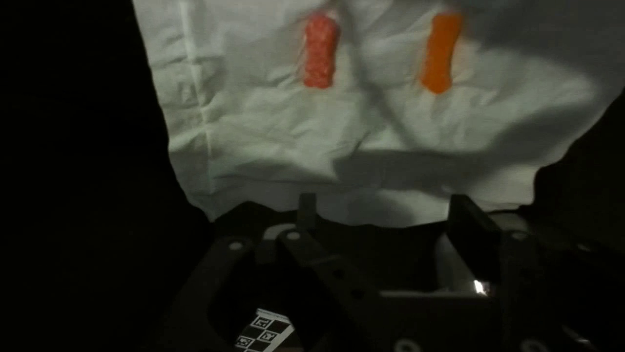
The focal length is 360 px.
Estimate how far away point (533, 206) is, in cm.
21.7
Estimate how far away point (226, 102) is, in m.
0.17
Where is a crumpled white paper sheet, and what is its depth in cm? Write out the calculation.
Position in the image: (264, 112)
Edge pixels: (163, 113), (603, 113)
Apparent size = 603 - 163 = 440 px
Actual size ≈ 20.8 cm
Depth = focal length · actual size / apparent size = 360 · 20.8 / 440 = 17.0 cm
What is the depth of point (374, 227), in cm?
23.9
